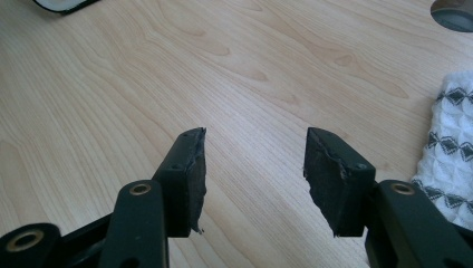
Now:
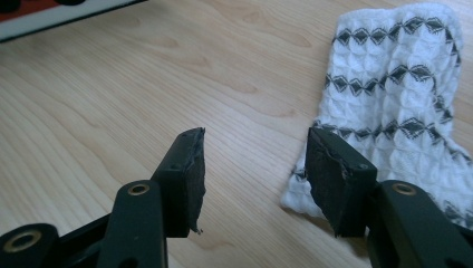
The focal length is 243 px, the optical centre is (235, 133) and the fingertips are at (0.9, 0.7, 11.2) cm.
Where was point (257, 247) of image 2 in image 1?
out of view
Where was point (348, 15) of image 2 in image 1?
[463, 74]
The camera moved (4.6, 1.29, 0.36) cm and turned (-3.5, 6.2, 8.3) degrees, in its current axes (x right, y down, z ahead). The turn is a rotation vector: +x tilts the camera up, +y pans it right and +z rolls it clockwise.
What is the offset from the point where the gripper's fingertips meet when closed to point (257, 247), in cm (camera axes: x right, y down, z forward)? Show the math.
In image 1: out of view, so can't triangulate
Depth by eye ≈ 14.5 cm
Right of the camera = (x - centre x) · depth / focal length = (257 - 235) · 14.5 / 243 = 1.3 cm
Down from the camera = (y - centre y) · depth / focal length = (247 - 133) · 14.5 / 243 = 6.8 cm
Offset = (right, down, depth) - fingertips = (1.3, 6.8, 14.5) - (0.9, 0.7, 11.2) = (0.4, 6.1, 3.3) cm
Would the fingertips close on that exact spot? no
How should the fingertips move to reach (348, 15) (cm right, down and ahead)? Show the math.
In image 1: (463, 74)
Lens distortion: small
Without the rotation = (463, 74) rotated by (3.5, -6.2, -8.3) degrees = (411, 35)
Shift in x = 411 - 348 = 63 px
Pixels from centre = 411 - 235 = 176 px
Depth = (focal length · move right - pixels from centre · move ahead) / shift = (243 · 4.6 - 176 · 0.36) / 63 = (1117.8 - 63.36) / 63 = 1054.44 / 63 = 16.7 cm
Right of the camera ≈ 7.9 cm
Down from the camera ≈ -8.3 cm
Offset = (right, down, depth) - fingertips = (7.9, -8.3, 16.7) - (0.9, 0.7, 11.2) = (7.0, -9.0, 5.5) cm
Would the fingertips close on that exact spot? no
